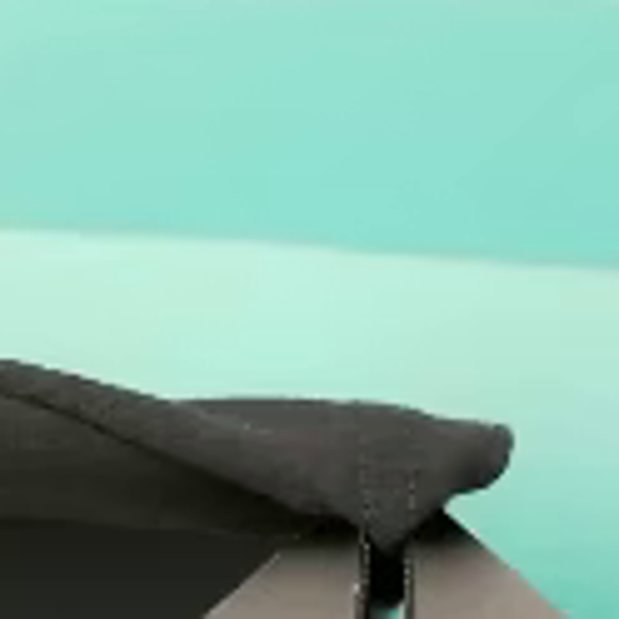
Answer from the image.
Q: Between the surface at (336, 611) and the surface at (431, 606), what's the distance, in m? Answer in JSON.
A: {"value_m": 0.012}
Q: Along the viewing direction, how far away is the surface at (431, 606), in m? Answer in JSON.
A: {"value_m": 0.127}
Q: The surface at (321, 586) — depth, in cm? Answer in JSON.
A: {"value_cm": 13.1}
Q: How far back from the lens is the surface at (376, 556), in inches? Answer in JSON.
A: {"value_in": 5.7}
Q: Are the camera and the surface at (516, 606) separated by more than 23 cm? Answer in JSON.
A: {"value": false}
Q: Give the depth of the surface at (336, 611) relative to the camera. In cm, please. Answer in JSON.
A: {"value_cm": 12.3}
